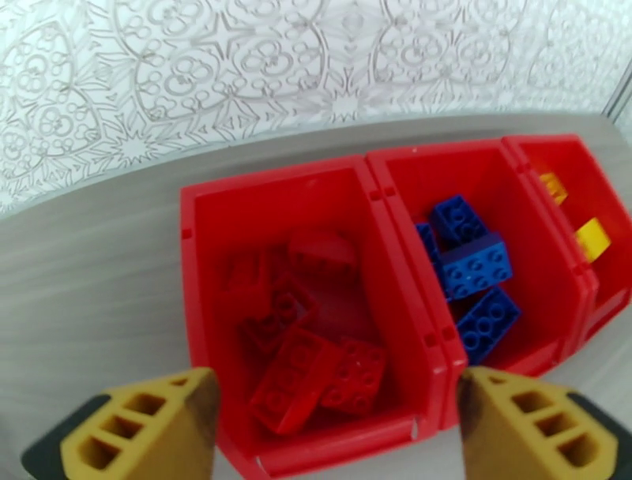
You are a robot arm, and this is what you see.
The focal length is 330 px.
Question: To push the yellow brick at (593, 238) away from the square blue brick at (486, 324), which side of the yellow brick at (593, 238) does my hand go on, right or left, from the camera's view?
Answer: left

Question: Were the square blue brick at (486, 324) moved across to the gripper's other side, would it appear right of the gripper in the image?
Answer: no

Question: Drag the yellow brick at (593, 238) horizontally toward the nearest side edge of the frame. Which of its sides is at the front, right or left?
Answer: right

